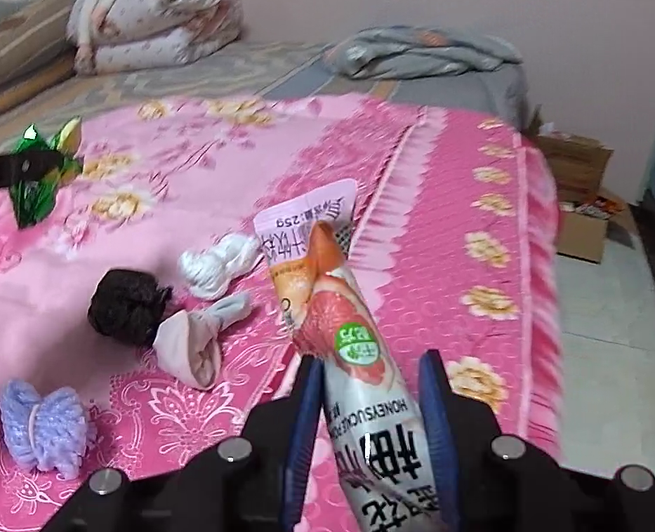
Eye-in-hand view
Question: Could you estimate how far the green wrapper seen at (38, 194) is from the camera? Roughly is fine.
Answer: 24 cm

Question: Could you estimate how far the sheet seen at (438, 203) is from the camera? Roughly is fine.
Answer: 49 cm

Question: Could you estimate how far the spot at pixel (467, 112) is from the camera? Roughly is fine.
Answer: 80 cm

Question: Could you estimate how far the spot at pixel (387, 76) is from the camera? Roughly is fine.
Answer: 110 cm

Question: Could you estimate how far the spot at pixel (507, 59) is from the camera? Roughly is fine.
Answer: 125 cm

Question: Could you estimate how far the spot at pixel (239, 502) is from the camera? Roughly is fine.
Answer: 7 cm

